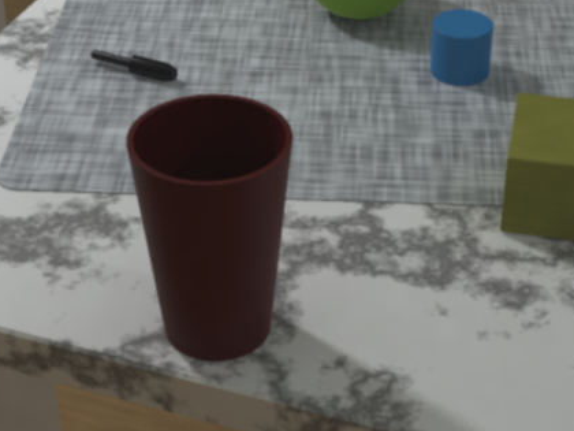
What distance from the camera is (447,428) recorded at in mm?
677

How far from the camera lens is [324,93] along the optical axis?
91.5 cm

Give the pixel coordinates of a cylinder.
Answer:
[461, 47]

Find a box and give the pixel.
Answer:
[552, 167]

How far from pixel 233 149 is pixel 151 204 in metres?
0.066

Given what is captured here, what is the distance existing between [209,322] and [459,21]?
1.044ft

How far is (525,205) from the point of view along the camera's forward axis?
0.784m

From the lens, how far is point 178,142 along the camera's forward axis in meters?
0.705

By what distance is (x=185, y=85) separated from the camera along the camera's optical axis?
36.37 inches

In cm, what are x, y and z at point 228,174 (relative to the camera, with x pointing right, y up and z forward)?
(-2.9, 2.0, 71.9)

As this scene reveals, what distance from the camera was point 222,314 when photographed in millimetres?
694

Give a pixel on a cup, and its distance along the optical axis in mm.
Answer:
[212,220], 654 mm

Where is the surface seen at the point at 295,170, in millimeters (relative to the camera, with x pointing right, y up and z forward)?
(5, 26, 847)

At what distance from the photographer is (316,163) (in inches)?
33.56

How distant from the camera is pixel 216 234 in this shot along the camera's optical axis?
2.163 ft

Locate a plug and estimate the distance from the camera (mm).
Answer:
(140,66), 925 mm
